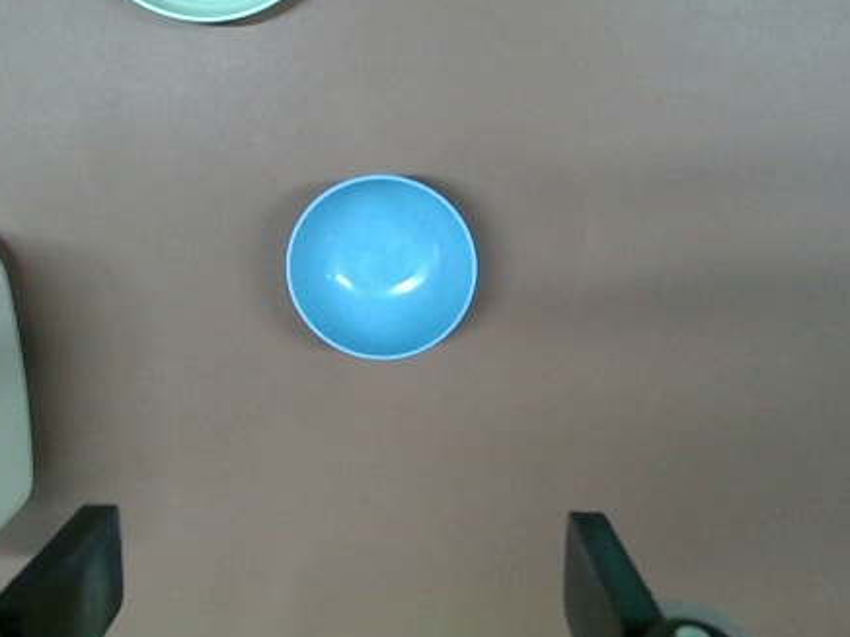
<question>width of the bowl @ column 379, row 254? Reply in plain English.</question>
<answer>Side to side, the width of the bowl @ column 379, row 254 is about 5.5 inches.</answer>
